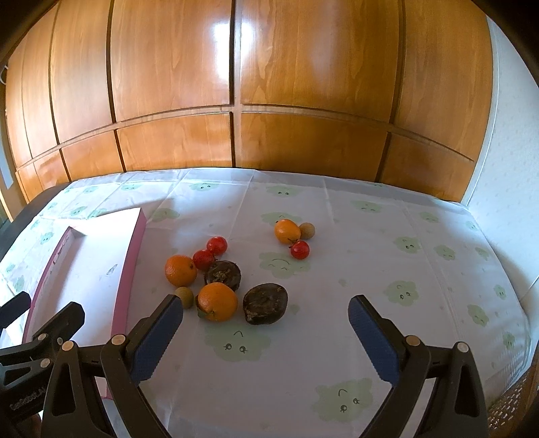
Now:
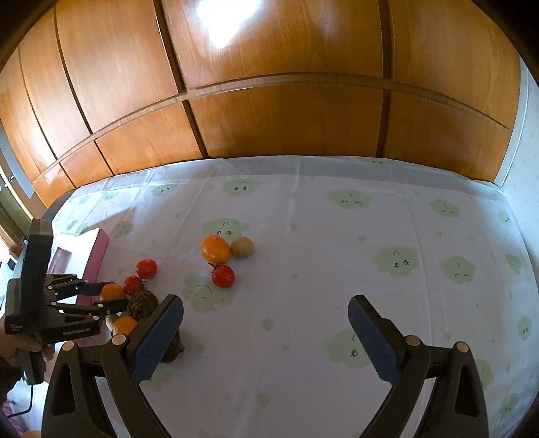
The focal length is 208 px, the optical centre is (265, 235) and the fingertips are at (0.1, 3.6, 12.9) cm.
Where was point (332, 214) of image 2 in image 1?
[359, 215]
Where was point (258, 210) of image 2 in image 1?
[305, 208]
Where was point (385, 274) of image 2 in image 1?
[403, 252]
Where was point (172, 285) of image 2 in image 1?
[248, 259]
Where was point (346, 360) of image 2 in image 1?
[400, 301]
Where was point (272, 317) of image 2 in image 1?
[344, 277]
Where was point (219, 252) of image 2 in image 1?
[294, 231]
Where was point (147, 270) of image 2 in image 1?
[219, 246]
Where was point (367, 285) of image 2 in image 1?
[395, 259]
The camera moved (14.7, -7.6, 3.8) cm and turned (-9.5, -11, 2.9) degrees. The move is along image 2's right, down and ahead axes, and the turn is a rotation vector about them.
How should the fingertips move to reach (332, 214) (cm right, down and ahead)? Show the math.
Same point in image 1: (359, 215)
Lens distortion: too large to triangulate
Estimated depth ≈ 27.5 cm
Right of the camera ≈ 9.3 cm
Down from the camera ≈ -3.0 cm
From the fingertips = (right, down, depth) − fingertips = (9.3, -3.0, 27.5) − (0.1, 3.6, 12.9) = (9.2, -6.6, 14.6) cm
Between the fingers? no
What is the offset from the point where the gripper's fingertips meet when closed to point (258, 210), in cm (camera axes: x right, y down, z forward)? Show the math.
Same point in image 1: (305, 208)
Lens distortion: small
Corrected for the turn = (305, 208) rotated by (9.5, 11, -2.9) degrees = (349, 166)
Parallax in x = 349 − 258 = 91 px
Pixels from centre = 349 − 265 = 84 px
Depth = (focal length × move right − pixels from centre × move ahead) ÷ parallax = (208 × 14.7 − 84 × 3.8) ÷ 91 = (3057.6 − 319.2) ÷ 91 = 2738.4 ÷ 91 = 30.1 cm
Right of the camera ≈ -1.0 cm
Down from the camera ≈ -3.8 cm
From the fingertips = (right, down, depth) − fingertips = (-1.0, -3.8, 30.1) − (0.1, 3.6, 12.9) = (-1.1, -7.4, 17.2) cm
Between the fingers? no
